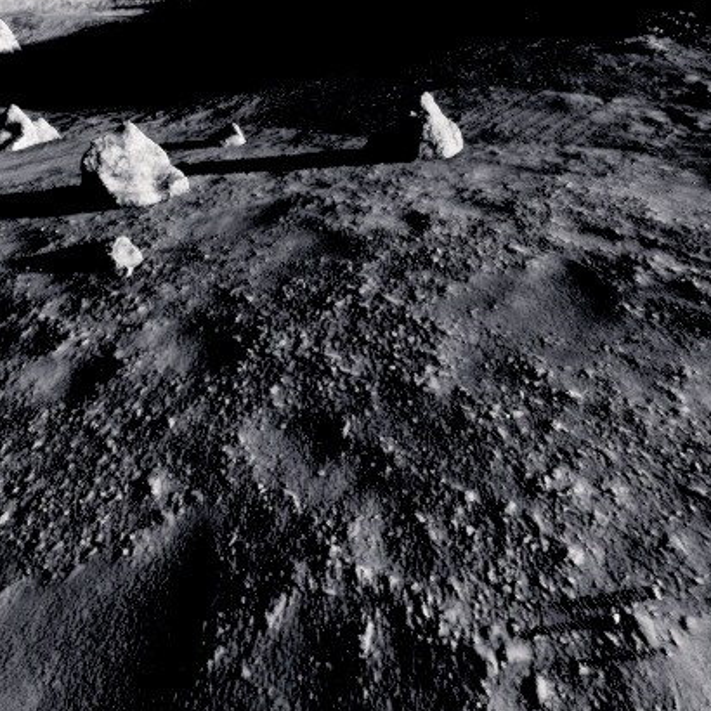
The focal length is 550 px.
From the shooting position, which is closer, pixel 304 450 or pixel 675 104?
pixel 304 450

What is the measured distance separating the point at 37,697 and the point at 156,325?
3118mm

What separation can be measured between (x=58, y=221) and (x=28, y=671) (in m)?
6.87

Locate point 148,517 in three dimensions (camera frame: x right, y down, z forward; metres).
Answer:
(-1.15, 0.89, 3.01)

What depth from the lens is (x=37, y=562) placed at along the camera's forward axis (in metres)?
2.80

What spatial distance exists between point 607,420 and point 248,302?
3065mm

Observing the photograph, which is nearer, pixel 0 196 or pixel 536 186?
pixel 536 186

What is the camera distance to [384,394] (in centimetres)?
378

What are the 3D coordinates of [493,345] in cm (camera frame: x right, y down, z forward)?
(99, -8, 418)

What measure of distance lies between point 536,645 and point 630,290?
3.34 meters

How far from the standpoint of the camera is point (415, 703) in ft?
7.28

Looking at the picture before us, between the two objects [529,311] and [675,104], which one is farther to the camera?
[675,104]

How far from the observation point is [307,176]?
906 centimetres

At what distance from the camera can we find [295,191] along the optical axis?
815 cm

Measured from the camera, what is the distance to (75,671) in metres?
2.35

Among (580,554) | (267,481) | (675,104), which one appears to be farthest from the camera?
(675,104)

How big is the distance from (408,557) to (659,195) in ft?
20.7

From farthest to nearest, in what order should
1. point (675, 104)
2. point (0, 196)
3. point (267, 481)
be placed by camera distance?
1. point (675, 104)
2. point (0, 196)
3. point (267, 481)

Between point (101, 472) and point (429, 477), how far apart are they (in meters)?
1.97

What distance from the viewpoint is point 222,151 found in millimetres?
11703

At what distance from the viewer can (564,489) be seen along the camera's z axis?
9.98 ft

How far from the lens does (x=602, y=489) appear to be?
3034 millimetres

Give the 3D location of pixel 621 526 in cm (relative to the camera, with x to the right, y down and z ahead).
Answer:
(126, 81, 285)
